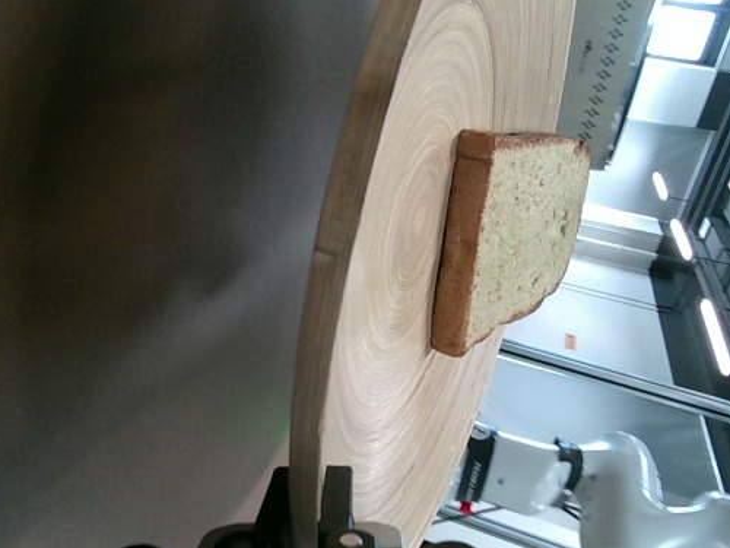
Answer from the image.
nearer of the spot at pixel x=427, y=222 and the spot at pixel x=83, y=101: The spot at pixel x=83, y=101
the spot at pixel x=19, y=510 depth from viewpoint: 143 mm
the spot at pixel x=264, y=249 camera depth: 252 mm
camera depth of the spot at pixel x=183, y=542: 241 mm
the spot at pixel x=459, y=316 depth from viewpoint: 239 mm
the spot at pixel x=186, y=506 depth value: 237 mm
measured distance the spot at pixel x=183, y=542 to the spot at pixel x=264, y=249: 133 mm
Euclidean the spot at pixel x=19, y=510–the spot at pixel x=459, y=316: 168 mm
